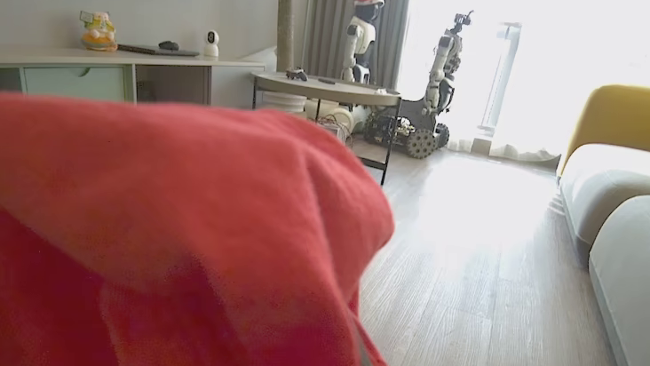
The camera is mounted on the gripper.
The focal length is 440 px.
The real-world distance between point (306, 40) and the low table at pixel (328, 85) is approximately 1.55 m.
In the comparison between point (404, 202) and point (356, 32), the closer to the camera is point (404, 202).
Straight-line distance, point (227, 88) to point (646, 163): 1.95 m.
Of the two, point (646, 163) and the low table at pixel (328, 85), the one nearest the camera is point (646, 163).
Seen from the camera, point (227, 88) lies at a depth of 2.35 m.
